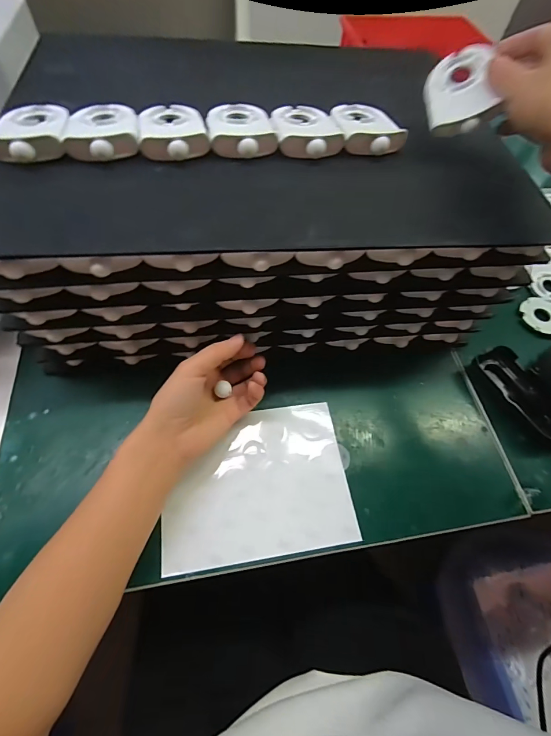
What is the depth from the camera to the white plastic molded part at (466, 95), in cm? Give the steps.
Opposite edges: (464, 47), (464, 133)
Physical size across the view ≈ 7.8 cm
Size in pixels = 133 − 47 = 86 px
Focal length ≈ 350 px
Depth = focal length × physical size / size in pixels = 350 × 7.8 / 86 = 31.7 cm
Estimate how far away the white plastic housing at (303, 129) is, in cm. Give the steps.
Opposite edges: (275, 133), (341, 133)
Physical size across the view ≈ 6.2 cm
Size in pixels = 341 − 275 = 66 px
Depth = focal length × physical size / size in pixels = 350 × 6.2 / 66 = 32.9 cm
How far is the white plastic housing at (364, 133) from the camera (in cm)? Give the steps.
Opposite edges: (340, 130), (407, 130)
Physical size across the view ≈ 6.4 cm
Size in pixels = 407 − 340 = 67 px
Depth = focal length × physical size / size in pixels = 350 × 6.4 / 67 = 33.4 cm
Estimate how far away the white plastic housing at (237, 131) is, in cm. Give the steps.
Opposite edges: (208, 132), (275, 132)
Physical size across the view ≈ 6.1 cm
Size in pixels = 275 − 208 = 67 px
Depth = focal length × physical size / size in pixels = 350 × 6.1 / 67 = 31.9 cm
